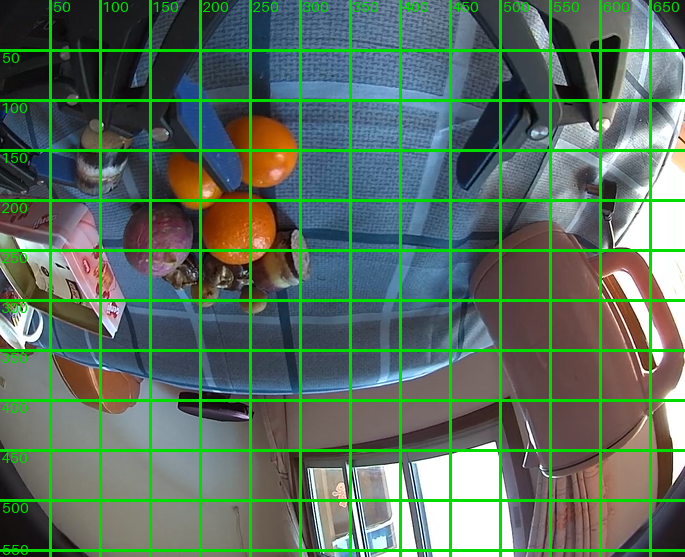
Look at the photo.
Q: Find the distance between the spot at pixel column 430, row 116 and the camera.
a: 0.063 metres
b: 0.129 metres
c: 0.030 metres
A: b
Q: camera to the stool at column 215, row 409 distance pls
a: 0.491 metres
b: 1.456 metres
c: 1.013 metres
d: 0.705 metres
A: b
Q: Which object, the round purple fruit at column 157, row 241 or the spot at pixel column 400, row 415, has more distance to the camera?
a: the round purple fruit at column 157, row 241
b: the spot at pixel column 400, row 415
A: b
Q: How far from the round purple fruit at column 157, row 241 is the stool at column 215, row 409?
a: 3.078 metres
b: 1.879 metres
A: b
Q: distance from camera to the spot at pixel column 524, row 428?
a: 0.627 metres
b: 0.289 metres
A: a
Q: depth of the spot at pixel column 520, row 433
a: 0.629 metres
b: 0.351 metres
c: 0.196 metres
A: a
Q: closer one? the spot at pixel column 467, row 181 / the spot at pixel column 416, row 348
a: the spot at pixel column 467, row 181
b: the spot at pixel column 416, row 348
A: a
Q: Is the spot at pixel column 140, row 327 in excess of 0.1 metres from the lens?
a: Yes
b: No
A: a
